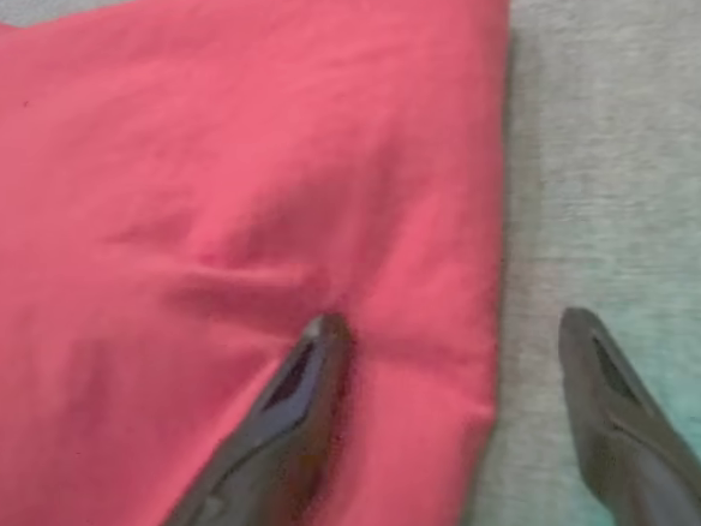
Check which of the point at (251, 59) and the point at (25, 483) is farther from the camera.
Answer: The point at (251, 59).
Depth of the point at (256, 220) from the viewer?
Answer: 99mm.
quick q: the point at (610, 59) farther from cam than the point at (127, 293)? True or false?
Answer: True.
